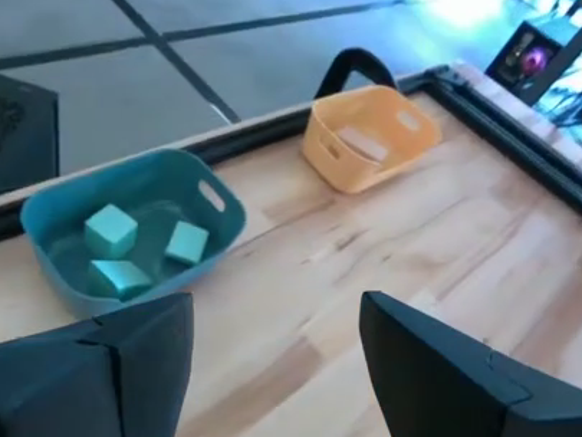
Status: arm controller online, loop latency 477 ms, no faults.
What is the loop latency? The loop latency is 477 ms.
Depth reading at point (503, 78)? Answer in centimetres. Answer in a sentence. Seen from the camera, point (503, 78) lies at a depth of 255.1 centimetres.
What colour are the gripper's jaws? Dark grey or black
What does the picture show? A gripper's open jaws are above a wood-grain table holding two plastic bins, one of them with several blocks inside.
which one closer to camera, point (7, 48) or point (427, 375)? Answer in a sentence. In the comparison between point (7, 48) and point (427, 375), the closer to the camera is point (427, 375).
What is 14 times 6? 84
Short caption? Two plastic bins on a wooden table
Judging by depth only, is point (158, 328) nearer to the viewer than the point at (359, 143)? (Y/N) Y
